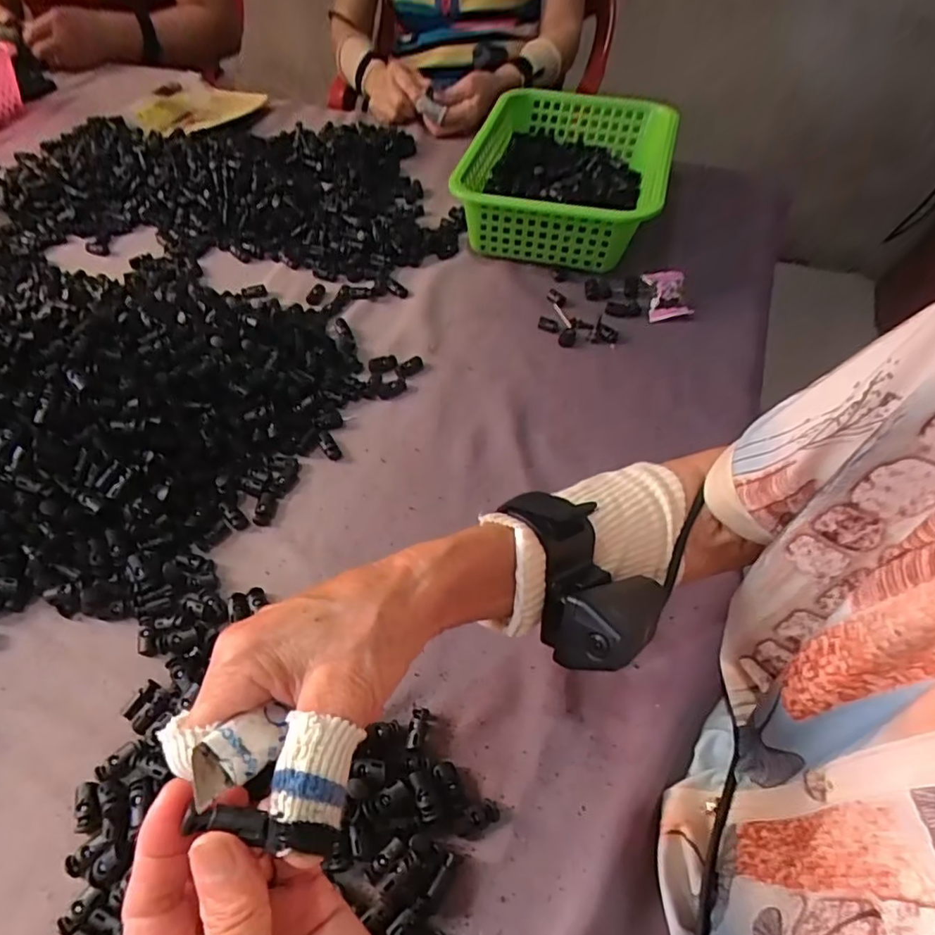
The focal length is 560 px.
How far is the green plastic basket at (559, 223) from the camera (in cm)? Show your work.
Edge pixels: (448, 181), (669, 181)
Real size: about 26.6 cm
Size in the image = 669 - 448 = 221 px
Depth = focal length * real size / size in the image = 560 * 26.6 / 221 = 67.4 cm
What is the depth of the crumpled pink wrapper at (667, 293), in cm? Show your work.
Edge pixels: (661, 270), (670, 320)
Real size: about 5.4 cm
Size in the image = sqrt((670 - 661)^2 + (320 - 270)^2) = 51 px
Depth = focal length * real size / size in the image = 560 * 5.4 / 51 = 59.3 cm
